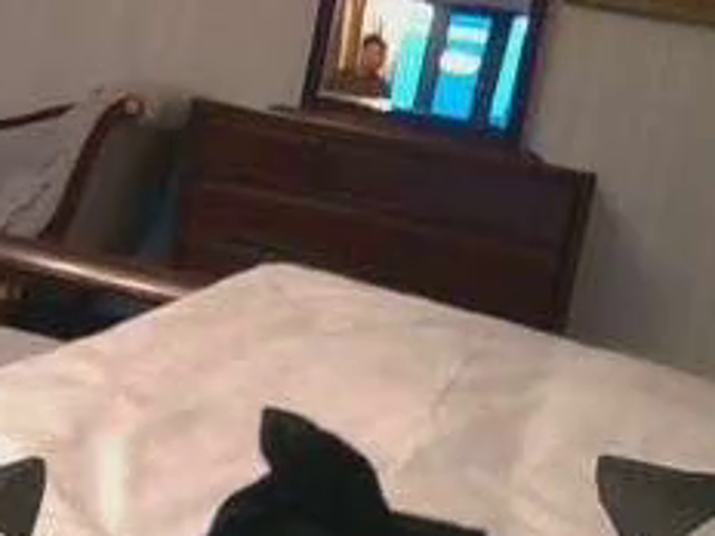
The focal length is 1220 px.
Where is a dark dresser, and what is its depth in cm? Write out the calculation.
Position in the image: (469, 226)
Edge pixels: (183, 178), (582, 244)
Size in pixels = sqrt((582 - 183)**2 + (244 - 178)**2) = 404 px
Real size ~ 111.8 cm
Depth = focal length * real size / size in pixels = 1220 * 111.8 / 404 = 337.6 cm
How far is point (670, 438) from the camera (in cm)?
124.5
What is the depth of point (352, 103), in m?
3.841
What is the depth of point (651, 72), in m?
3.669
